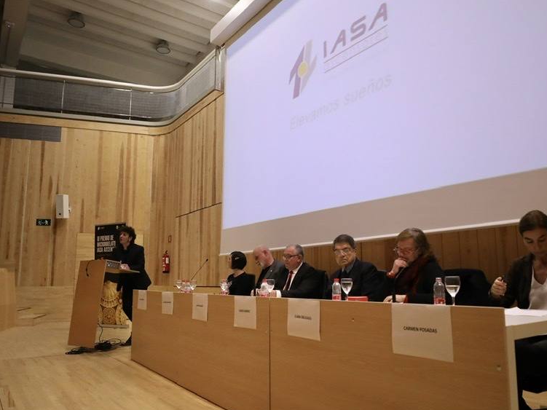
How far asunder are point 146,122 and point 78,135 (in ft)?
3.58

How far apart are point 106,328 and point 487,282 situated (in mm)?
4446

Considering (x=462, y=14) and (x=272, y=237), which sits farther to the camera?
(x=272, y=237)

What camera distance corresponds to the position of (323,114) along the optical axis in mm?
3523

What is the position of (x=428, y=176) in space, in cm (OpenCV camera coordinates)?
(98, -18, 264)

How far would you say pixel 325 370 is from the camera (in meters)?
1.47

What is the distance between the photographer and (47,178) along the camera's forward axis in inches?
279

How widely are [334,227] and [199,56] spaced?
6.61m

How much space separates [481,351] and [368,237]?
2006 mm

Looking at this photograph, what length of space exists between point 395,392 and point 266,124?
345 centimetres

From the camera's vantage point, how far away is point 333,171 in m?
3.38

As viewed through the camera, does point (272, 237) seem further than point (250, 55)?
No

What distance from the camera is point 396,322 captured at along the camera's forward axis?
48.9 inches

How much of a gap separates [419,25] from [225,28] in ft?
10.5

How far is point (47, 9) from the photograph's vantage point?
7.57 metres

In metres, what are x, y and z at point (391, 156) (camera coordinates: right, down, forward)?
(0.82, -0.33, 2.90)

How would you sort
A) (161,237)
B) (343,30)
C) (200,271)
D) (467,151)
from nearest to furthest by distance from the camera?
1. (467,151)
2. (343,30)
3. (200,271)
4. (161,237)

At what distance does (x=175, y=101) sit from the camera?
737 cm

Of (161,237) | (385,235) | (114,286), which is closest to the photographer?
(385,235)

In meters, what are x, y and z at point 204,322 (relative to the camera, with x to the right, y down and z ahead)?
(-0.37, 0.64, 2.33)

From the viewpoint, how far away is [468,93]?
245 centimetres

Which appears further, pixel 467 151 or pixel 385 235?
pixel 385 235

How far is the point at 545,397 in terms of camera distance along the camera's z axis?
2.14m
